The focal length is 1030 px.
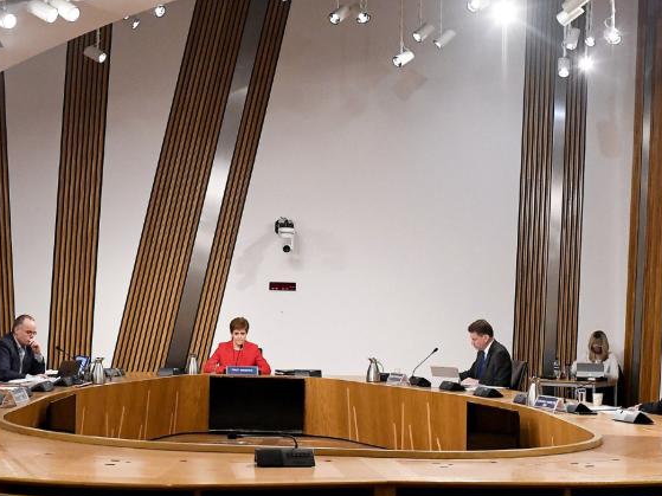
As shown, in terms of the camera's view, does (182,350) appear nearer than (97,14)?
No

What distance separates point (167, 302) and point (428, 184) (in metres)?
2.96

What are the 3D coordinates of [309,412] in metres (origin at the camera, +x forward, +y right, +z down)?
(8.48, -0.18, 1.35)

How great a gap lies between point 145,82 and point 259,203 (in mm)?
1736

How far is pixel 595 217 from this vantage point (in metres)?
10.6

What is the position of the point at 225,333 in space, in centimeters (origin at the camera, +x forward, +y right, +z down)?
(1059, -108, 87)

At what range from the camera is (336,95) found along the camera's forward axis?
10.7 m

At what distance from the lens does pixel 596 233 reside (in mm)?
10635

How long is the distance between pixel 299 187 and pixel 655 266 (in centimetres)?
362

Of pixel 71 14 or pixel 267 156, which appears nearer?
pixel 71 14

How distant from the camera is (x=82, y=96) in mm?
10580

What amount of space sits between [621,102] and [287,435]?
4951 mm

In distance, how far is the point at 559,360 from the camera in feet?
34.7

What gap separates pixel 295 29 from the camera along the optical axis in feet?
35.4

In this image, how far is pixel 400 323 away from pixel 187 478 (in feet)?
23.3

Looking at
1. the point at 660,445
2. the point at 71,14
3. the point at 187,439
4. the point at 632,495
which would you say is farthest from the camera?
the point at 187,439

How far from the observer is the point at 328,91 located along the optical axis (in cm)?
1074

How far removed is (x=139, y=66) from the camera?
10649 millimetres

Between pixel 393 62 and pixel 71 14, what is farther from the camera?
pixel 393 62

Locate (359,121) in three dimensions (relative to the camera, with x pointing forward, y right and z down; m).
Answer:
(10.75, 0.30, -1.33)

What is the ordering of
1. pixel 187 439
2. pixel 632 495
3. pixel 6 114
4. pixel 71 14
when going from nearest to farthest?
1. pixel 632 495
2. pixel 71 14
3. pixel 187 439
4. pixel 6 114

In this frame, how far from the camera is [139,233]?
10.6 metres

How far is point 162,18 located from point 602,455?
7.63 meters
